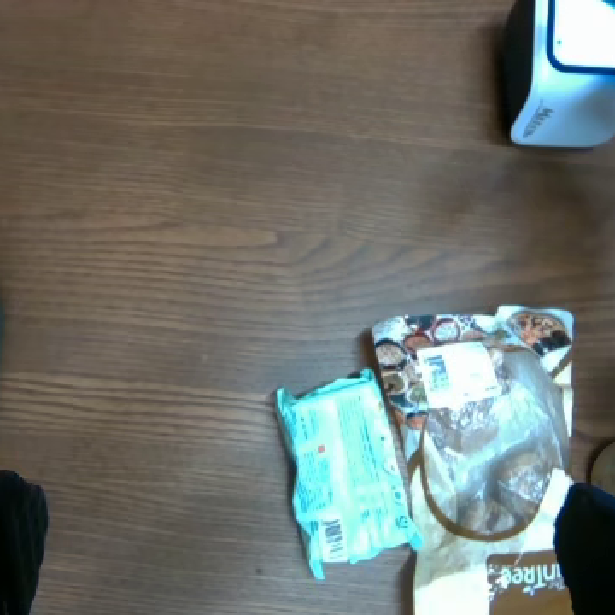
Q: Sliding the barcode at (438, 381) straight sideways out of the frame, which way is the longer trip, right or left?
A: Left
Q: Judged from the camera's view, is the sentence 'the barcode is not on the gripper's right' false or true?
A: False
